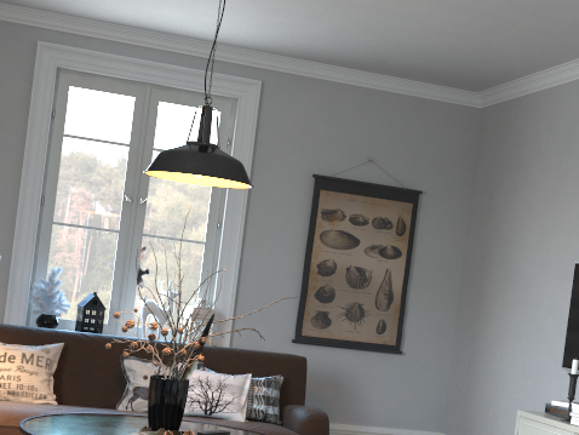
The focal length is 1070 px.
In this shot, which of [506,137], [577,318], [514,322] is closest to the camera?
[577,318]

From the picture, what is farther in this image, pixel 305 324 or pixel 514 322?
pixel 305 324

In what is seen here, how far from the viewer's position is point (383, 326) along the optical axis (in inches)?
288

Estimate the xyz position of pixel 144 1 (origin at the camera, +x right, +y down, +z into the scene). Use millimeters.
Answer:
(-817, -1214, 6213)

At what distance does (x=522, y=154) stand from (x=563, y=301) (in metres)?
1.17

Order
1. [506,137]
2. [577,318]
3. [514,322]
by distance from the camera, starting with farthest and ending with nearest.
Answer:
[506,137] > [514,322] > [577,318]

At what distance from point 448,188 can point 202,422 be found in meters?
2.86

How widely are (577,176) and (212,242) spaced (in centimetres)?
239

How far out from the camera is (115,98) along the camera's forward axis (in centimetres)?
697

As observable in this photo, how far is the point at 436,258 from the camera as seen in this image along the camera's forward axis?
24.5 ft

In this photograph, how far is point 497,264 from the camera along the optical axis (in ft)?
22.9

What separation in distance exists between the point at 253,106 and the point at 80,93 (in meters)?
1.11

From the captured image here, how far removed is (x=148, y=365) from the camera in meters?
6.10

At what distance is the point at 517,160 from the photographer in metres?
6.93

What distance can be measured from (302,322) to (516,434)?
7.11ft

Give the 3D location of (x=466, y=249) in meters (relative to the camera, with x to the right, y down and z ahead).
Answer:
(1.24, 0.22, 7.49)

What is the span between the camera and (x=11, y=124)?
675cm

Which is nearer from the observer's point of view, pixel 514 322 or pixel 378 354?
pixel 514 322

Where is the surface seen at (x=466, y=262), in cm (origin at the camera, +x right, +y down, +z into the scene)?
(124, 31, 745)

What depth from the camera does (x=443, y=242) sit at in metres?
7.49

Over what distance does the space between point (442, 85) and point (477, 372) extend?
197 cm

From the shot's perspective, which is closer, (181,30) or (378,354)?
(181,30)

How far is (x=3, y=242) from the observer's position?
6713mm
